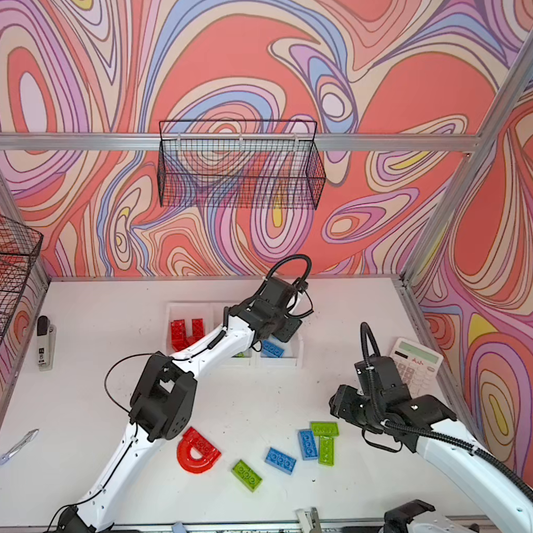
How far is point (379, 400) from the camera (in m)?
0.627
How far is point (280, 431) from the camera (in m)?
0.915
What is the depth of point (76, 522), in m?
0.648
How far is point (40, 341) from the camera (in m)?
1.038
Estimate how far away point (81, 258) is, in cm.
121.7
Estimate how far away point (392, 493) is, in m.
0.833
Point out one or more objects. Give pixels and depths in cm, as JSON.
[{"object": "red arch lego piece", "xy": [195, 454], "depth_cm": 86.5}, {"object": "white black remote device", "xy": [46, 332], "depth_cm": 104.1}, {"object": "beige clip on rail", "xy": [311, 530], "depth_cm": 75.3}]
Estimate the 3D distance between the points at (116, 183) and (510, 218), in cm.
95.9
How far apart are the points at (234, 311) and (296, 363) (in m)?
0.322
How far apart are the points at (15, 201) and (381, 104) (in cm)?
96.6
